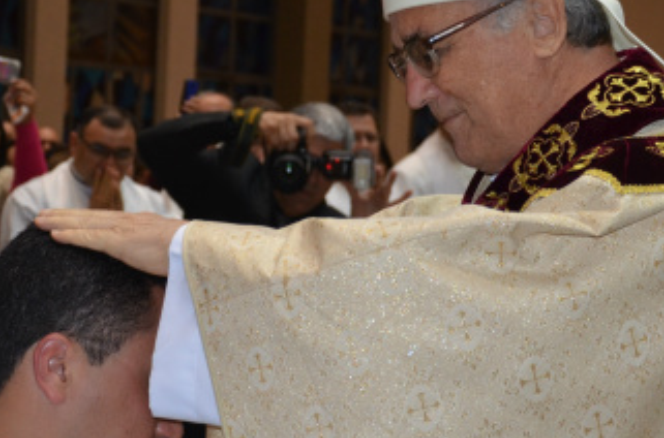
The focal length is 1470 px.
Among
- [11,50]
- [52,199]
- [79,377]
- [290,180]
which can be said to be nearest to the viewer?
[79,377]

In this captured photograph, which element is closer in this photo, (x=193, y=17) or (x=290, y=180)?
(x=290, y=180)

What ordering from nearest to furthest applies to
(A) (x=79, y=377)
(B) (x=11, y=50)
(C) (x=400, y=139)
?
1. (A) (x=79, y=377)
2. (B) (x=11, y=50)
3. (C) (x=400, y=139)

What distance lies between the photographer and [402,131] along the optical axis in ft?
43.2

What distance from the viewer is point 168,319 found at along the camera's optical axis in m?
1.67

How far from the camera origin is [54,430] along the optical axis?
1562 mm

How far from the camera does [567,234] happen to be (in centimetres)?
167

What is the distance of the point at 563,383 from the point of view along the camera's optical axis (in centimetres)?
166

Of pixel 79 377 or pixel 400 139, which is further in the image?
pixel 400 139

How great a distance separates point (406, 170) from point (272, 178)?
1564mm

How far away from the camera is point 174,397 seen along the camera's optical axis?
1643mm

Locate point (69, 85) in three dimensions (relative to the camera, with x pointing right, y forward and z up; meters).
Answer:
(-2.05, 11.42, 1.04)

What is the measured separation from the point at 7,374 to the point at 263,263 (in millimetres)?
310

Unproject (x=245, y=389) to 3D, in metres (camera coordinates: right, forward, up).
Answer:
(-0.10, 1.66, -0.19)

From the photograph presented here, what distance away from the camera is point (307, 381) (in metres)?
1.65

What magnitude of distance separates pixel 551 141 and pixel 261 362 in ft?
1.71

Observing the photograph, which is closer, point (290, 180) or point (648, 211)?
point (648, 211)

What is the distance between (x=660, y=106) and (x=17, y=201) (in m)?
3.57

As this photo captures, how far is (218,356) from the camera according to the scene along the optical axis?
1663 mm

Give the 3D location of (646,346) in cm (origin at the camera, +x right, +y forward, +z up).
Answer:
(36, 169, -15)

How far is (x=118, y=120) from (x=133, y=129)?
70 mm

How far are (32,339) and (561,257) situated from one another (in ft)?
1.95

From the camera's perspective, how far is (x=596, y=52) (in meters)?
1.99
